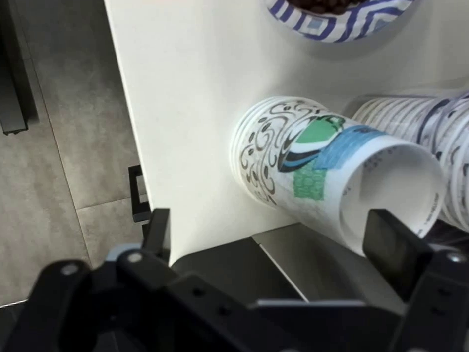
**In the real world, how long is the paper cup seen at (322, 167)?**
14.5 cm

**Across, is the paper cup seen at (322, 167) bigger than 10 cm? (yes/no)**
no

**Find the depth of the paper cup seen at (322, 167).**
18.7 cm

